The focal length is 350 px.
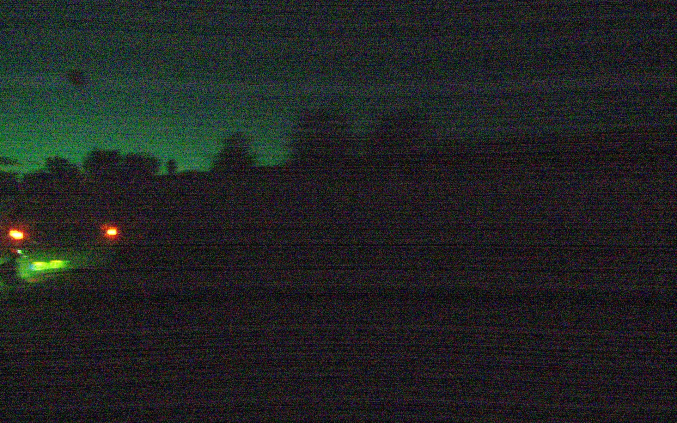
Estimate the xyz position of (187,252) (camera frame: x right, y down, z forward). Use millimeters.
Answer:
(-6571, 1453, 14961)

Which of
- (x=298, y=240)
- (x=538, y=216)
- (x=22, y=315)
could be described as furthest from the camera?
(x=298, y=240)

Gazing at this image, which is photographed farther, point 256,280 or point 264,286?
point 256,280

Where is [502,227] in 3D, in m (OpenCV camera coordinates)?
(5.68, 0.33, 12.06)

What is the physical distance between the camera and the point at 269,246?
1604 cm

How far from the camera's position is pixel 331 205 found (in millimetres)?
19145

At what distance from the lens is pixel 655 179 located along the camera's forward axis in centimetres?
1296

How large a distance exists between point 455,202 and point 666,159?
752cm

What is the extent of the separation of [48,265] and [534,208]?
13.6m

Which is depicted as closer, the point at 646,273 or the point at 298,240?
the point at 646,273

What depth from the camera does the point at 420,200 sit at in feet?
51.6

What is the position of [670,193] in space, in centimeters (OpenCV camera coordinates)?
(1045, -75, 1091)

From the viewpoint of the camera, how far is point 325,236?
51.1 ft

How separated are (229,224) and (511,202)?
1408 centimetres

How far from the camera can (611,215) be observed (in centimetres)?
1082

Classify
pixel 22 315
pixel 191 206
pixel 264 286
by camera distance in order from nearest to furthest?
1. pixel 22 315
2. pixel 264 286
3. pixel 191 206

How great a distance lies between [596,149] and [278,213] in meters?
19.6

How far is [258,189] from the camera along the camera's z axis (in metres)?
22.6

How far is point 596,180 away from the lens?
558 inches

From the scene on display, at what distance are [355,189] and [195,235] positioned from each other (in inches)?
375

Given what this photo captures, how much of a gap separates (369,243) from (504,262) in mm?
4985

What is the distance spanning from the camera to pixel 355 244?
1394cm

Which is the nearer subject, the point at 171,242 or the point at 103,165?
the point at 171,242
